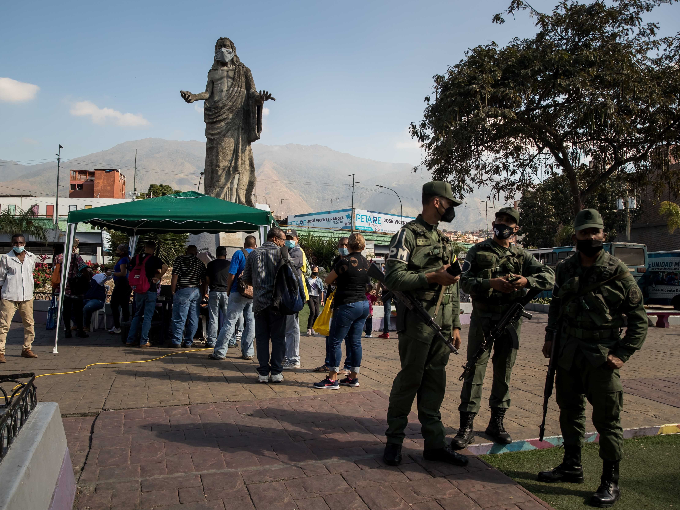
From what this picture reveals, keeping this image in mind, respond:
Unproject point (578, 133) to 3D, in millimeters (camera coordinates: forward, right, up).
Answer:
(14535, 6954, 3532)

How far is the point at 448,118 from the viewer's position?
14472 millimetres

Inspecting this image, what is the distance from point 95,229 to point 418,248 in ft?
154

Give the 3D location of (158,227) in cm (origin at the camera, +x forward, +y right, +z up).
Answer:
(1008, -371, 55)

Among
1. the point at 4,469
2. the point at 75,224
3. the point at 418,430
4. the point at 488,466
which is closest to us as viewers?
the point at 4,469

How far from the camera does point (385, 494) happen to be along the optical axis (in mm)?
3153

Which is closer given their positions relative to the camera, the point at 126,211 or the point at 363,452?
the point at 363,452

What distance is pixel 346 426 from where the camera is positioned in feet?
14.5

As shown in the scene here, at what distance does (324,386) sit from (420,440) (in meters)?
1.87

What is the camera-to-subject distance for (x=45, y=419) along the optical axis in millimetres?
2488

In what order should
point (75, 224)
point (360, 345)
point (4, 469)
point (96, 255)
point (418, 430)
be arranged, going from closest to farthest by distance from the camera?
point (4, 469), point (418, 430), point (360, 345), point (75, 224), point (96, 255)

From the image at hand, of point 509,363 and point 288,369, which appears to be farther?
point 288,369

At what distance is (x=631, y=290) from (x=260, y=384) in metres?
4.10

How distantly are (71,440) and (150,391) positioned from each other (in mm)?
1560

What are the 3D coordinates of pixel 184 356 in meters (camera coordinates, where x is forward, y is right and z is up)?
(7.71, -2.43, -1.59)

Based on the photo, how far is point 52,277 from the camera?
9.38m

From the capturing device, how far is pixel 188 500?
3.02 metres

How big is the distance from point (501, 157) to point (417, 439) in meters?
14.0

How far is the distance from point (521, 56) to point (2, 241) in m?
54.6

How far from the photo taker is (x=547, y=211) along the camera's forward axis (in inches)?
1637

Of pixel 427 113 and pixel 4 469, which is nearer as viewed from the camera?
pixel 4 469

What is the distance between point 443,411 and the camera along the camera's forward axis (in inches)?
193

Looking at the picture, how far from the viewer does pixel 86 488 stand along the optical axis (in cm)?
314
